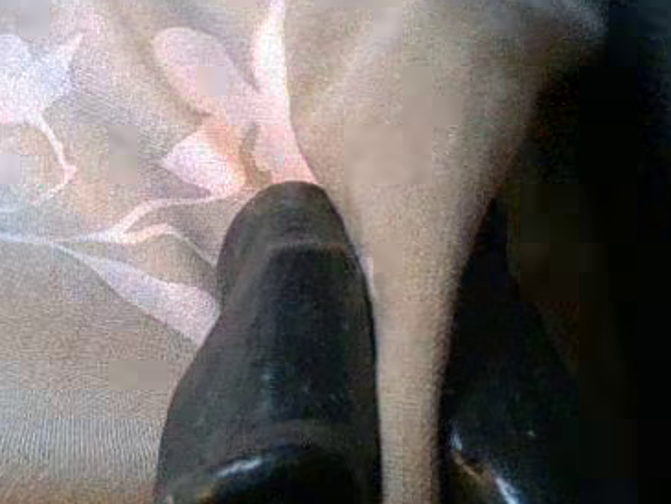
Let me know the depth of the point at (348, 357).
59 millimetres
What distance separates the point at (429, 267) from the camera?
64 millimetres
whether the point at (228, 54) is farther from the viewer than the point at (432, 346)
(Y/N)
Y
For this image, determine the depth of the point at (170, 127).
107 millimetres
